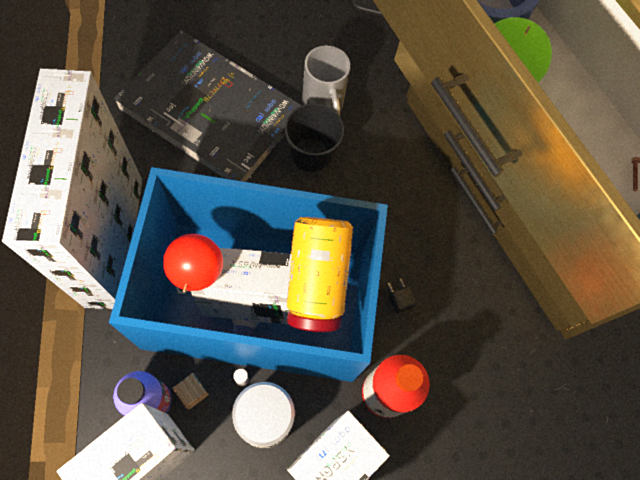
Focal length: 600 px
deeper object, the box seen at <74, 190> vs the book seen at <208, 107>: The book.
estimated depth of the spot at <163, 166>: 93.6 centimeters.
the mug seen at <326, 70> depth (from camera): 96.9 centimeters.
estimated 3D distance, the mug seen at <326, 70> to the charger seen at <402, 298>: 39.1 centimeters.
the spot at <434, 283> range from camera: 89.9 centimeters.
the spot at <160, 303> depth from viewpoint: 85.7 centimeters.
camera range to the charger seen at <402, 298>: 86.2 centimeters.
